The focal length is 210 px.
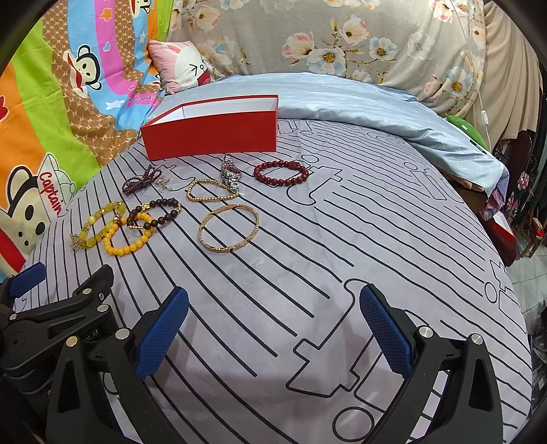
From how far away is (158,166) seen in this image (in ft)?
0.970

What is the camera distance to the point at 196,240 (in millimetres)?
186

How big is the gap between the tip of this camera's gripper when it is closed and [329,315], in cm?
4.3

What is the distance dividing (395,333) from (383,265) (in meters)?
0.102

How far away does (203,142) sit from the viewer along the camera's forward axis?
0.977ft

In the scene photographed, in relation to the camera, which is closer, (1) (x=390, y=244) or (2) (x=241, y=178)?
(1) (x=390, y=244)

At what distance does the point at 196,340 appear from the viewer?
120mm

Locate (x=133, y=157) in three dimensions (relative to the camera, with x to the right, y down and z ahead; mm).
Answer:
(-276, -141, 331)

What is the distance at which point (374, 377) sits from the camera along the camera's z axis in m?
0.098

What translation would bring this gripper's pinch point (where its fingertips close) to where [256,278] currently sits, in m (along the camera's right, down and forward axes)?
(-0.015, 0.001, 0.028)

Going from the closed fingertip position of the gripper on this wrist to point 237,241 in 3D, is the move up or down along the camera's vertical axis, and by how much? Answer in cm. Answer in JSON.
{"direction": "up", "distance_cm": 2.6}

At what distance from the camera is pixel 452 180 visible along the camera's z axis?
422mm

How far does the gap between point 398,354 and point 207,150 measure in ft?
1.113

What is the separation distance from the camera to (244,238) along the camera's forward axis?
188 mm

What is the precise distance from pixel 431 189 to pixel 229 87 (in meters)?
0.801

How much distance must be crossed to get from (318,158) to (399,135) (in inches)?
12.93

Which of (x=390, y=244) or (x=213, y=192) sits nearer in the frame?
(x=390, y=244)

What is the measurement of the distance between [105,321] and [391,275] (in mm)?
201

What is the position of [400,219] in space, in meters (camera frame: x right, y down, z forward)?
(0.135, -0.011, 0.200)

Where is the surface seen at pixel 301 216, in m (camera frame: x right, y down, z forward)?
(0.026, -0.013, 0.206)

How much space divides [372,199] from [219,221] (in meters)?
0.170

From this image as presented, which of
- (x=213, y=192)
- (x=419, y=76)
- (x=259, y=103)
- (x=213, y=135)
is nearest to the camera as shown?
(x=213, y=192)

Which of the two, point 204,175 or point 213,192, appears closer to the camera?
point 213,192

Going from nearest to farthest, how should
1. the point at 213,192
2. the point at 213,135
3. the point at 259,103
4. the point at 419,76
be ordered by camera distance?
the point at 213,192 < the point at 213,135 < the point at 259,103 < the point at 419,76

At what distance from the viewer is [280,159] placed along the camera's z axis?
11.49 inches

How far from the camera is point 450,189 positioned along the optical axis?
0.816 feet

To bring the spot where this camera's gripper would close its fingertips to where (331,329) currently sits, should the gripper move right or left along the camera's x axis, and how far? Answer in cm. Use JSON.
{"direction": "right", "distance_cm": 3.6}
